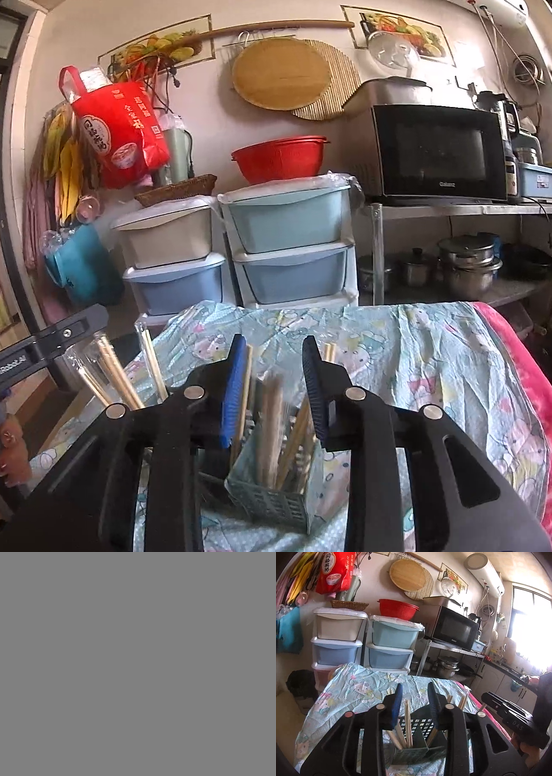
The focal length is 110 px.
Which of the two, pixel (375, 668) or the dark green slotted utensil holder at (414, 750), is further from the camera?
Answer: pixel (375, 668)
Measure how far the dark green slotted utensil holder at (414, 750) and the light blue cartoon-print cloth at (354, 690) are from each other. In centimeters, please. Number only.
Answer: 33.6
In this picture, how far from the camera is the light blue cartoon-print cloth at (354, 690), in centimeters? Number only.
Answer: 37.0
